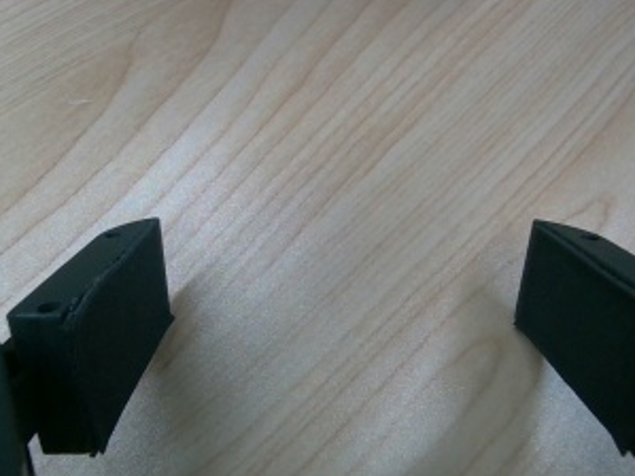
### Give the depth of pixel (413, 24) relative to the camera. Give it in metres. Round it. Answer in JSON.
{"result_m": 0.14}

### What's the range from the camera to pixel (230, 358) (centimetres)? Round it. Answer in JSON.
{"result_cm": 10}

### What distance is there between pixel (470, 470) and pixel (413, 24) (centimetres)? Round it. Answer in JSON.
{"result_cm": 12}

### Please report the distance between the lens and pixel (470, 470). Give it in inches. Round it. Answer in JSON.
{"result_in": 4}

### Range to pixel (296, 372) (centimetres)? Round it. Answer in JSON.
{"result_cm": 10}

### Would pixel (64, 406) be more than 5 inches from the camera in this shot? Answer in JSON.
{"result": false}

